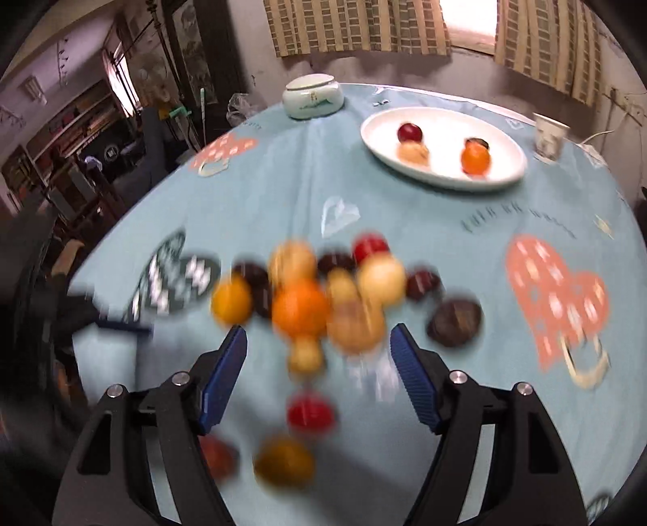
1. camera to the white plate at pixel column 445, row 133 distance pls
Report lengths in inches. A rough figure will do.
13 in
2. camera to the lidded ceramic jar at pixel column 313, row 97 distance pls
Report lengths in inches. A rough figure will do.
16 in
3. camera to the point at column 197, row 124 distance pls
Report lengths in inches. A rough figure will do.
59 in
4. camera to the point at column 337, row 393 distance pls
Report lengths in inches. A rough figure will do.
6 in
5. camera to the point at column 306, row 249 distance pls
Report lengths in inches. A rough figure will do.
8 in
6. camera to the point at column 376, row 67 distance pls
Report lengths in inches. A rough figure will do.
34 in
